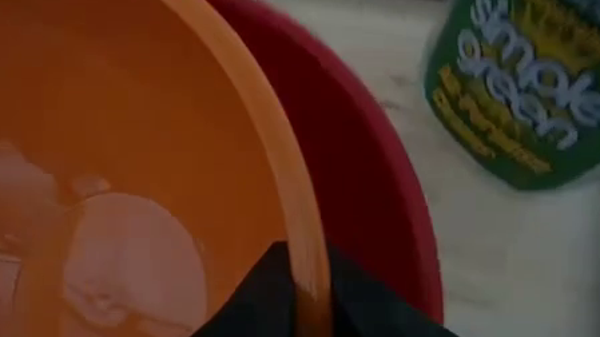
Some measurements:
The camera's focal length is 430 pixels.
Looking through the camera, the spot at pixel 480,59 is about 20.0 cm away.
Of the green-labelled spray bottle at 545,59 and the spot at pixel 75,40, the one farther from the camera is the green-labelled spray bottle at 545,59.
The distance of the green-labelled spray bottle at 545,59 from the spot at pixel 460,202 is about 10.0 cm.
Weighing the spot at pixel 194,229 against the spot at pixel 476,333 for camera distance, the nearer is the spot at pixel 194,229.
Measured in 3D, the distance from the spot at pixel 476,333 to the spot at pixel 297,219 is 18.1 cm.
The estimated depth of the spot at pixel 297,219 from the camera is 8.9 cm.
